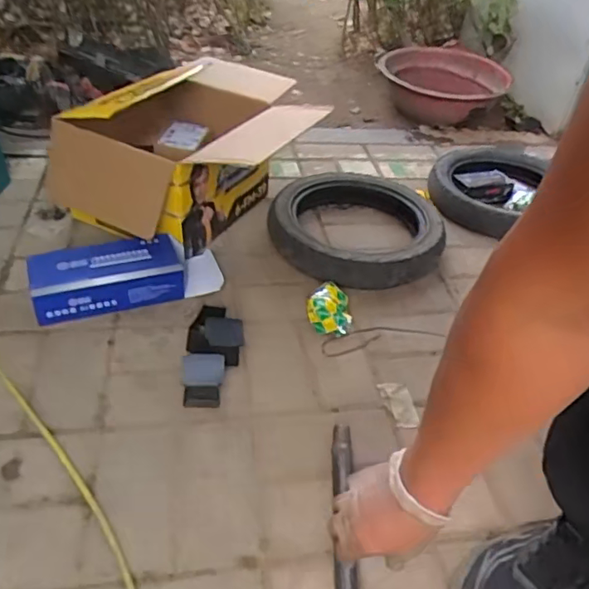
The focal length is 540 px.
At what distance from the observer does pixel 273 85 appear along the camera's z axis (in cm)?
117.0

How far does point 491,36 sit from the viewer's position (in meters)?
1.766

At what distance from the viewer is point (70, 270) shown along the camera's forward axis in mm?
878

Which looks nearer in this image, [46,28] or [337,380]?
[337,380]

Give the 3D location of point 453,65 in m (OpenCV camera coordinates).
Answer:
(0.494, -0.713, 1.691)

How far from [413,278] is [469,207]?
0.272 meters

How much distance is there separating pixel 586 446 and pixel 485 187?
2.995ft

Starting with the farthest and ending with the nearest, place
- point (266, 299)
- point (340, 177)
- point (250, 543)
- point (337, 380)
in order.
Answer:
point (340, 177) → point (266, 299) → point (337, 380) → point (250, 543)

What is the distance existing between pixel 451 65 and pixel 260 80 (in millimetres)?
810

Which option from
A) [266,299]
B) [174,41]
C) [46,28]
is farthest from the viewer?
[174,41]

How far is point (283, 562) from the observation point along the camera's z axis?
0.609 metres

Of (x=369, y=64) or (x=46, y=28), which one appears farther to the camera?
(x=369, y=64)

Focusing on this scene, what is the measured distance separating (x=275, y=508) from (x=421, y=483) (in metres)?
0.284

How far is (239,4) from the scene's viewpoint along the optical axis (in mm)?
2233

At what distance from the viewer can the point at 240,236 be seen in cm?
111.7

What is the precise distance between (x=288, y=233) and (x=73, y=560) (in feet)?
2.033

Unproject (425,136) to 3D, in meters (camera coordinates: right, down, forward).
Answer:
(0.377, -0.456, 1.569)

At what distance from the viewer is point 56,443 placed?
702mm

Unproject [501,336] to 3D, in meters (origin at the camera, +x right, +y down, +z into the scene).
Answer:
(0.114, 0.023, 0.299)

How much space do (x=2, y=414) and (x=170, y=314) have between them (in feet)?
0.933

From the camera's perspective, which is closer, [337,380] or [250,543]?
[250,543]

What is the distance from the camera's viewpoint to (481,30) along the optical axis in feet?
5.791

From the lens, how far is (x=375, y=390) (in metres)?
0.823
